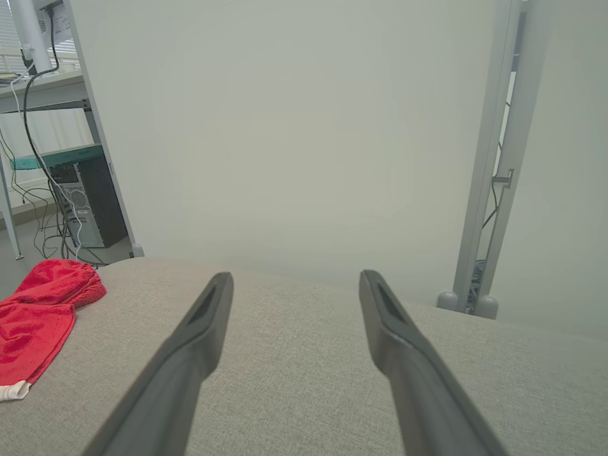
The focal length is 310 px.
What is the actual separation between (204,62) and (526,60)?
2.043 ft

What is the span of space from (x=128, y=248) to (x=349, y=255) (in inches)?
54.67

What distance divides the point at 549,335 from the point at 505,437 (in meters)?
0.196

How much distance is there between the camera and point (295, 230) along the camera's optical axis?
0.786m

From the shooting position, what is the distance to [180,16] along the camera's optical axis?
708 mm

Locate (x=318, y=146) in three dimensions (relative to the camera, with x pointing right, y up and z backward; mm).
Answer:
(30, 174, -693)

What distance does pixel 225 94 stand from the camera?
0.735 m

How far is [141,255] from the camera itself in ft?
3.463

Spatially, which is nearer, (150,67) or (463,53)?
(463,53)

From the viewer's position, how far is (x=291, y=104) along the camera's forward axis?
2.248ft

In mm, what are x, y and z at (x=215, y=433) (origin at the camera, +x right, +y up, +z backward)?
(-74, -171, -246)

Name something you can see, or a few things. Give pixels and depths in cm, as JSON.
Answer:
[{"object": "garment", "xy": [7, 330], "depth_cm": 36.0}]

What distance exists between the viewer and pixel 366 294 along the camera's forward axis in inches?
3.96

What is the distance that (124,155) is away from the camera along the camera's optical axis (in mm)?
925

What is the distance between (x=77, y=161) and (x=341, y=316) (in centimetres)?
159.3

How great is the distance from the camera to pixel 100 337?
14.60 inches

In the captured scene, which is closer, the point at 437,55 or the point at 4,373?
the point at 4,373

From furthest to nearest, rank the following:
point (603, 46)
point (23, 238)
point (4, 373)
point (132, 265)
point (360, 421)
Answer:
1. point (23, 238)
2. point (132, 265)
3. point (603, 46)
4. point (4, 373)
5. point (360, 421)
